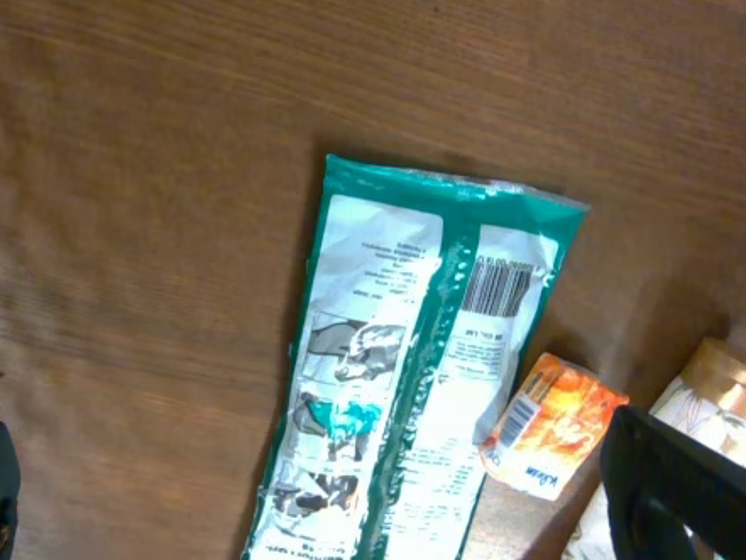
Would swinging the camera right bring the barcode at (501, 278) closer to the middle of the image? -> yes
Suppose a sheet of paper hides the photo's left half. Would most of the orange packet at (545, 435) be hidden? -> no
